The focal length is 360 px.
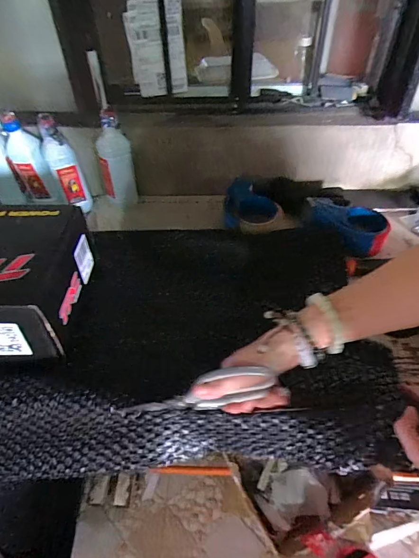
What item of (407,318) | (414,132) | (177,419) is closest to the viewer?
(407,318)

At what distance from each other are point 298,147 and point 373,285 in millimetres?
500

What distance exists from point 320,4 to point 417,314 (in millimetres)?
685

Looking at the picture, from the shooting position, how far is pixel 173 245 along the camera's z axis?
689mm

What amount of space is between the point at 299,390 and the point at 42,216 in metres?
0.468

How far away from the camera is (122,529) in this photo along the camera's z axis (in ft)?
3.429

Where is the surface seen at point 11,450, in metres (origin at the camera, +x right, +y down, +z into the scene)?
(-0.252, 0.218, 0.452)

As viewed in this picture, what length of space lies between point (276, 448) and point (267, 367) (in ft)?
0.430

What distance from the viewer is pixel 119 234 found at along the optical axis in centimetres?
71.7

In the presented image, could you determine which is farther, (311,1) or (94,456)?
(311,1)

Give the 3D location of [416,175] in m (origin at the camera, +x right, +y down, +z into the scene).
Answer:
(0.468, -0.235, 0.804)

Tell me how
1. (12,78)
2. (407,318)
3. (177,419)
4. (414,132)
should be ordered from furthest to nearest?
(414,132)
(12,78)
(177,419)
(407,318)

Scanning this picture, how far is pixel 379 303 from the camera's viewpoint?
1.160 ft

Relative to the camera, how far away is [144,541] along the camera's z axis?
3.378ft

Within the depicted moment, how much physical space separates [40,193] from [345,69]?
758 millimetres

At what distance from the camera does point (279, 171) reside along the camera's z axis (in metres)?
0.808

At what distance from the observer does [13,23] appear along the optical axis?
0.602 meters

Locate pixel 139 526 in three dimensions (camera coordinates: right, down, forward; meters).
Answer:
(-0.208, 0.732, 1.051)

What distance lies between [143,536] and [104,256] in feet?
2.862

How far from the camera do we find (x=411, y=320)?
0.357 meters

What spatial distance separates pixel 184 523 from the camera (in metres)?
1.057

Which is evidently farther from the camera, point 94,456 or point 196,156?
point 196,156

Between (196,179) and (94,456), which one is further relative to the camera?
(196,179)
